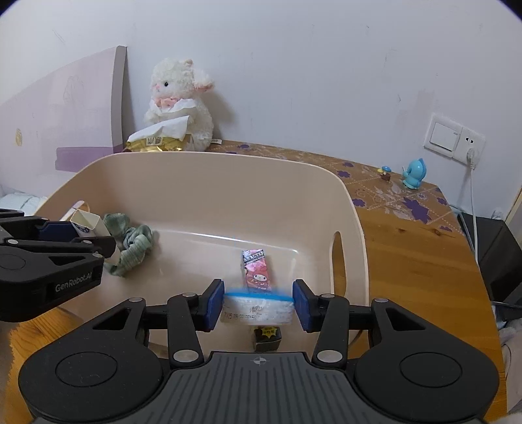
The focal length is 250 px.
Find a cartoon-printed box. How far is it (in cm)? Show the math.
Pixel: (258, 272)
Edge pixels: (243, 272), (267, 268)
Size in pixels = √((267 - 243)² + (272 - 268)²) = 24 px
True size ≈ 2.6 cm
Distance = focal length × true size / size in pixels = 250 × 2.6 / 24 = 27.1 cm
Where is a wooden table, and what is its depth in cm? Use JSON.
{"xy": [418, 261], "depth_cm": 30.3}
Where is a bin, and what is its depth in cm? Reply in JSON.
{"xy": [196, 170], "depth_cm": 26.1}
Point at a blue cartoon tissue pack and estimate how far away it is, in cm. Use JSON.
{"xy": [258, 308], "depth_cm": 12.7}
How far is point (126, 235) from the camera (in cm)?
28.1
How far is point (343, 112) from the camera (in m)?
0.464
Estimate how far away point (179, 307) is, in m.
0.086
